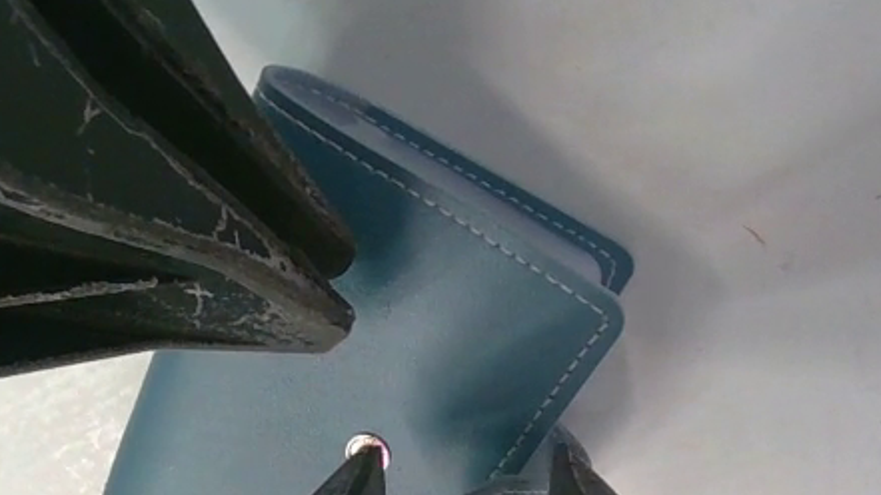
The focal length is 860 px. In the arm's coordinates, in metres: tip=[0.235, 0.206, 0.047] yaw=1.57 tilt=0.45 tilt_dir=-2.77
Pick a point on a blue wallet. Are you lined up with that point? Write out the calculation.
Blue wallet: at (480, 286)
Spot straight below the gripper: (473, 439)
Gap right in the image ≈ 0.000 m
Gap up in the image ≈ 0.028 m
Image right, in the arm's axes = (cos(yaw), sin(yaw)) = (cos(1.57), sin(1.57)) = (0.001, 1.000)
Image up, in the arm's axes = (-sin(yaw), cos(yaw)) = (-1.000, 0.001)
Move = gap right · image right + gap up · image up = 0.000 · (0.001, 1.000) + 0.028 · (-1.000, 0.001) = (-0.028, 0.000) m
New position = tip + move = (0.235, 0.206) + (-0.028, 0.000) = (0.207, 0.206) m
Length of the move = √((-0.028)² + 0.000²) = 0.028 m
Lined up (within 0.02 m)? 0.028 ≥ 0.02, so no
